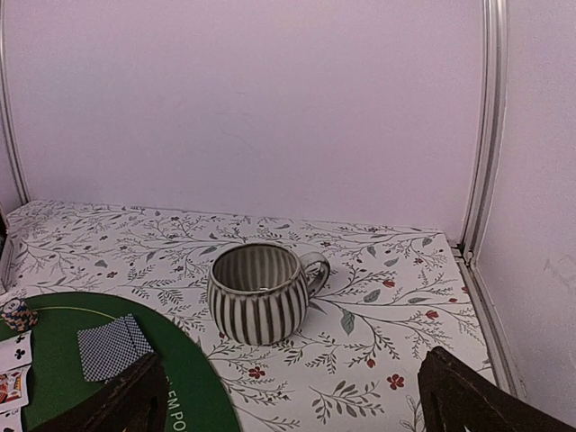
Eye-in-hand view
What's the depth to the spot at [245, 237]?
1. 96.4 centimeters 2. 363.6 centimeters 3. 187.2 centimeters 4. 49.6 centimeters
4. 49.6 centimeters
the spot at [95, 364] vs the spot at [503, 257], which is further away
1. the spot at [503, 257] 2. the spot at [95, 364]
1. the spot at [503, 257]
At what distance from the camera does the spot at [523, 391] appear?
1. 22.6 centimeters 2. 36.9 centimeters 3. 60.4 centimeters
1. 22.6 centimeters
